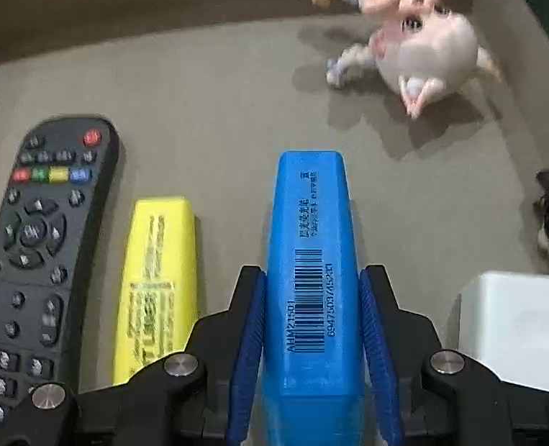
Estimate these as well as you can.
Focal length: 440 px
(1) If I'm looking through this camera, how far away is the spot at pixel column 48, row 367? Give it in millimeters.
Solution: ~116 millimeters
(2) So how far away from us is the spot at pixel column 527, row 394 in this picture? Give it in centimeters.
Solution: ~7.1 centimeters
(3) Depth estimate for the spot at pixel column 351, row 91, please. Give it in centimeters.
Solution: ~17.1 centimeters
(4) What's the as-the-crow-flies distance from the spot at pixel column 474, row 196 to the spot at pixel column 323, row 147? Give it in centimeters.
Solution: ~5.9 centimeters
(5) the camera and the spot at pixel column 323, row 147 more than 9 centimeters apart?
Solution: yes
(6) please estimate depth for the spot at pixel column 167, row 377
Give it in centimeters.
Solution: ~7.8 centimeters
